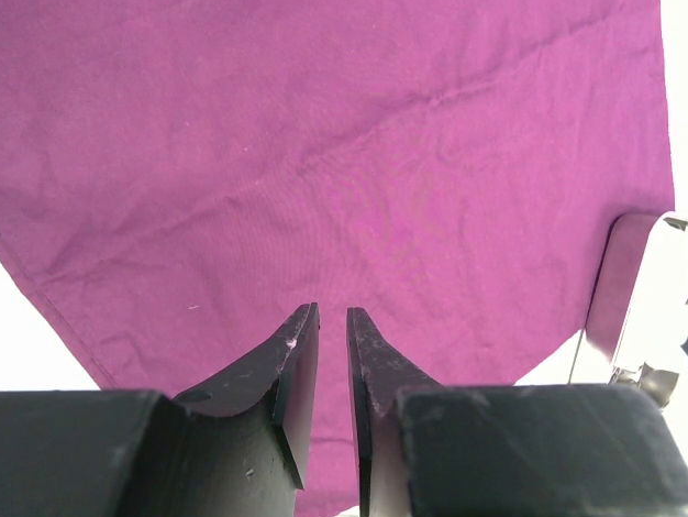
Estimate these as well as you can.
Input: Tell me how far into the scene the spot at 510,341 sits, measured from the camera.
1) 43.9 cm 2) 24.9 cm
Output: 1)
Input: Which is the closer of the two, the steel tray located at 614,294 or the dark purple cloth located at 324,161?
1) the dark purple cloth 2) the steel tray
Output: 1)
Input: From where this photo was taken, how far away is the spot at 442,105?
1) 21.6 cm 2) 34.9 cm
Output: 2)
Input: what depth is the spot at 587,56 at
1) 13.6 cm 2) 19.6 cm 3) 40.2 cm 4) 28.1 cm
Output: 3)
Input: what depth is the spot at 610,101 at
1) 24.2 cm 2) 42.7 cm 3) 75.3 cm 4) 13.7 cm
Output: 2)
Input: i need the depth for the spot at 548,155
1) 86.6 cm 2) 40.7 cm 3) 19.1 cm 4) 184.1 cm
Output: 2)
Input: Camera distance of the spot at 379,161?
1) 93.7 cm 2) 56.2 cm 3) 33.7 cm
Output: 3)
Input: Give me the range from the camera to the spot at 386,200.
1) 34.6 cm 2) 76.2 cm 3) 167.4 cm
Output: 1)
